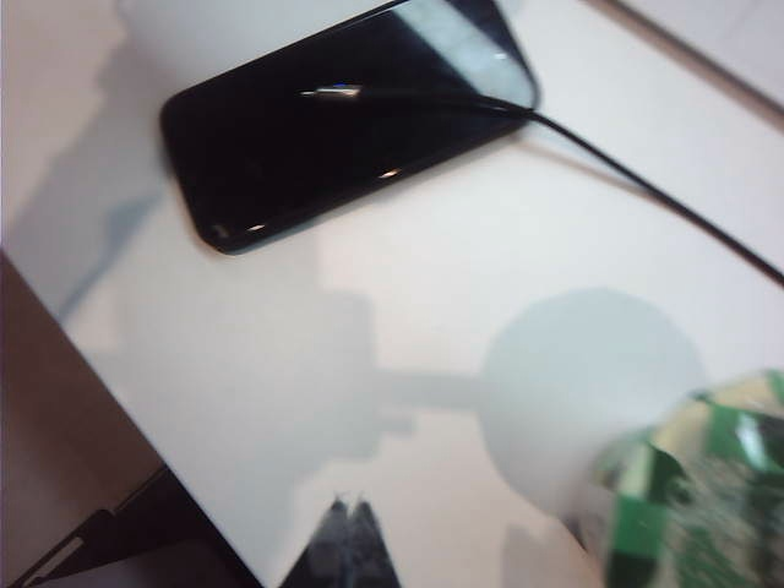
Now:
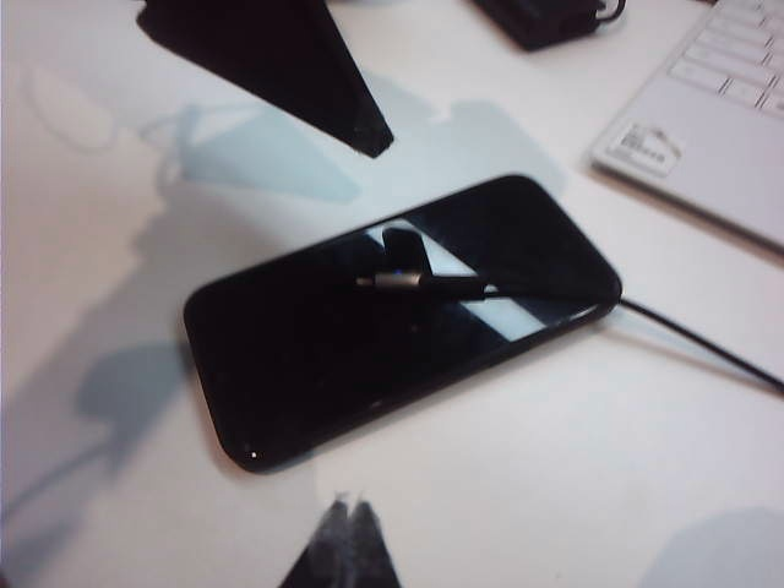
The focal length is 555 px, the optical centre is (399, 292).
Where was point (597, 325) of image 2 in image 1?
[514, 136]
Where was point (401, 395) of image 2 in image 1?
[338, 196]
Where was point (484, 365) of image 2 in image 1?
[409, 172]
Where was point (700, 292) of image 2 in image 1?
[614, 104]
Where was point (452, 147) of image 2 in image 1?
out of view
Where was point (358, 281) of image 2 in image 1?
[303, 94]
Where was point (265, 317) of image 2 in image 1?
[226, 127]
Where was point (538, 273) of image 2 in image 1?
[466, 87]
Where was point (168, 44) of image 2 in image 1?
moved
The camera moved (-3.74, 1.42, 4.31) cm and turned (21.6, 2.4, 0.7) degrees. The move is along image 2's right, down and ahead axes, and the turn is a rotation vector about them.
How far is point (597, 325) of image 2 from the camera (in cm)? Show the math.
Match in image 1: (514, 136)
Lens distortion: small
Corrected for the turn = (514, 136) rotated by (-21.6, -2.4, -0.7) degrees = (486, 349)
Disparity in x = 486 - 597 = -111 px
Pixels from centre = 486 - 399 = 87 px
Depth = (focal length * move right - pixels from centre * move ahead) / disparity = (555 * (-3.74) - 87 * 4.31) / (-111) = (-2075.7 - 374.97) / (-111) = -2450.67 / (-111) = 22.1 cm
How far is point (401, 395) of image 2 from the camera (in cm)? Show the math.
Match in image 1: (338, 196)
Lens distortion: small
Corrected for the turn = (338, 196) rotated by (-21.6, -2.4, -0.7) degrees = (314, 409)
Disparity in x = 314 - 401 = -87 px
Pixels from centre = 314 - 399 = -85 px
Depth = (focal length * move right - pixels from centre * move ahead) / disparity = (555 * (-3.74) - (-85) * 4.31) / (-87) = (-2075.7 - (-366.35)) / (-87) = -1709.35 / (-87) = 19.6 cm
